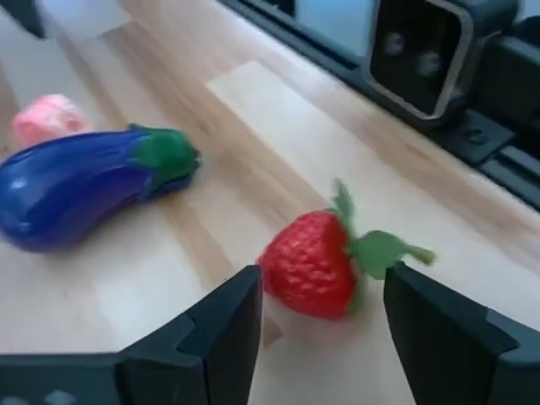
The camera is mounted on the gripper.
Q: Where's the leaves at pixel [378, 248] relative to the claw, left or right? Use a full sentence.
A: Relative to the end effector, the leaves at pixel [378, 248] falls on the right.
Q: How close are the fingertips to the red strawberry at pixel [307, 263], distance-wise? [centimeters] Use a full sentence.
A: Measured at the fingertips, my distance to the red strawberry at pixel [307, 263] is 0.7 cm.
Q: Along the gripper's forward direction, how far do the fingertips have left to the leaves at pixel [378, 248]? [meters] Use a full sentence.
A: The approach depth from the fingertips to the leaves at pixel [378, 248] is about 0.008 m.
